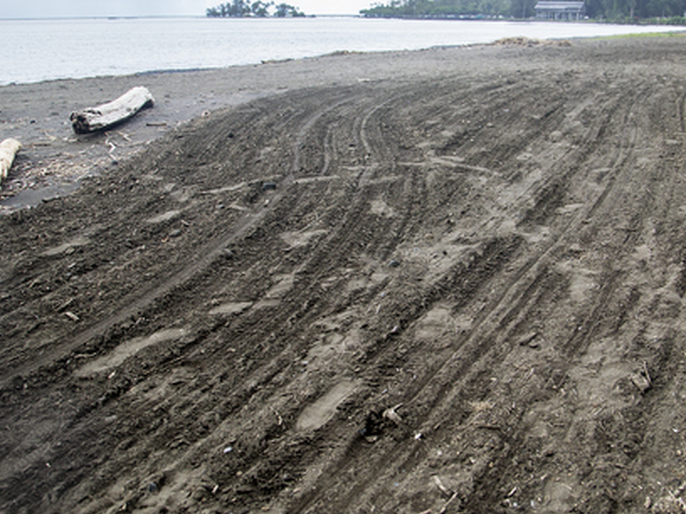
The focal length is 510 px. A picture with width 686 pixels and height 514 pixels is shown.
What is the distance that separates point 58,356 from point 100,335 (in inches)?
11.8

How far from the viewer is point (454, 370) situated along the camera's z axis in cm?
328

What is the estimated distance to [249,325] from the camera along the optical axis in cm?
397

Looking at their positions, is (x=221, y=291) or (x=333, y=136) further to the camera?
(x=333, y=136)

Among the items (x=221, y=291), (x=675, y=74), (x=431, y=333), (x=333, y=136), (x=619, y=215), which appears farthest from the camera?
(x=675, y=74)

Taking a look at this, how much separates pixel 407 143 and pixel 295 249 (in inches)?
162

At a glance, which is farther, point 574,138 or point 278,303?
point 574,138

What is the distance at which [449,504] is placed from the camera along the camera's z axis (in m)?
2.39

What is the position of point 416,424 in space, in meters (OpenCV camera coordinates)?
(0.43, 0.96, 2.89)

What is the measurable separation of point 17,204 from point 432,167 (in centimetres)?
539

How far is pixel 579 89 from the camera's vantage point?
12.7m

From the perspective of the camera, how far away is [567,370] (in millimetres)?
3183

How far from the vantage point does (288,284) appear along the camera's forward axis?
449 centimetres

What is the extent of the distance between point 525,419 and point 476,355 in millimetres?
639

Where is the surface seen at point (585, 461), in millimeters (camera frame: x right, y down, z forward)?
(1280, 1073, 2534)

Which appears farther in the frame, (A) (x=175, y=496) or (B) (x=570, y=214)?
(B) (x=570, y=214)

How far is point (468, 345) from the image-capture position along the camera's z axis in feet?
11.5

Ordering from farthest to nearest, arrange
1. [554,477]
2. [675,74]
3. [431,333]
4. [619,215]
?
[675,74] > [619,215] > [431,333] > [554,477]

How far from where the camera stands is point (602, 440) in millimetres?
2635

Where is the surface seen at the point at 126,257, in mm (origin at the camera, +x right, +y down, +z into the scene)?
(-2046, 6, 5135)

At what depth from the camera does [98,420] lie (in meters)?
3.15

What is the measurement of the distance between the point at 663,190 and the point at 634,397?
4107mm

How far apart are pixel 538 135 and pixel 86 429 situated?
7998mm
